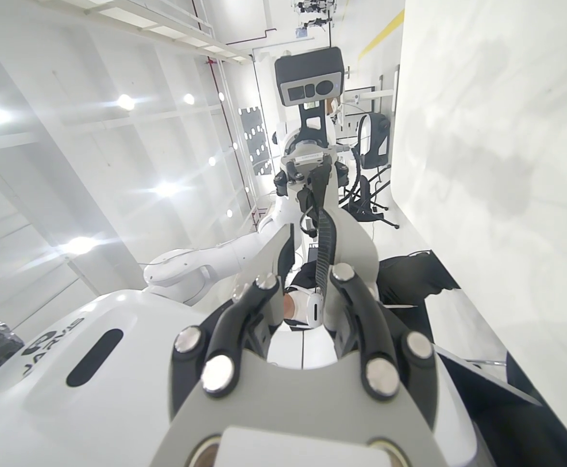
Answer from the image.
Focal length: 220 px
Q: Relative to the camera, is the spot at <222, 102> nearer than the spot at <89, 232>? (yes/no)
A: no
Q: What's the z-distance of the spot at <545, 354> from the camera? Answer in m.
A: about 0.20 metres
Q: Between the spot at <278, 37> and the spot at <299, 172>, what's closest to the camera?
A: the spot at <299, 172>
Q: Looking at this photo, what's the depth of the spot at <114, 257>? Answer in m.
A: about 3.67 metres
Q: 0.5 metres: is the spot at <420, 262> farther than that from the camera? (yes/no)
A: yes
